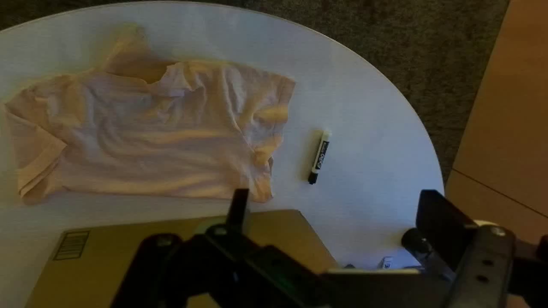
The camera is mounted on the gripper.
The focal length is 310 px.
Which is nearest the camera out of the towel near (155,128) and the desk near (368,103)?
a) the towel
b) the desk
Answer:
a) the towel
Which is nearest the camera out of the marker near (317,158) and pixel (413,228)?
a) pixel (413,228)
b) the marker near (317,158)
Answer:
b) the marker near (317,158)
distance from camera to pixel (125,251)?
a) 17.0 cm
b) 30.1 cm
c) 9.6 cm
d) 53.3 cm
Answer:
d) 53.3 cm
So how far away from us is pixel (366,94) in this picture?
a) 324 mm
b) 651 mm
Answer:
b) 651 mm
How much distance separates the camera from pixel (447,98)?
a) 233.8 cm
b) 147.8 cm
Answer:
b) 147.8 cm
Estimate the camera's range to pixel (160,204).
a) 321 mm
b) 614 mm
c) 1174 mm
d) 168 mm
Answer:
b) 614 mm
